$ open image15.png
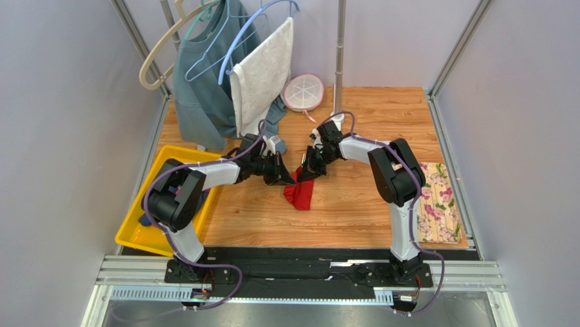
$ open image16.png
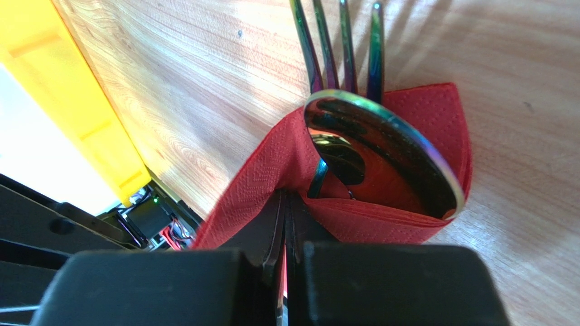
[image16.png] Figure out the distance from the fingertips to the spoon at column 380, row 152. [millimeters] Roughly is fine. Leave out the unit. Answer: 75
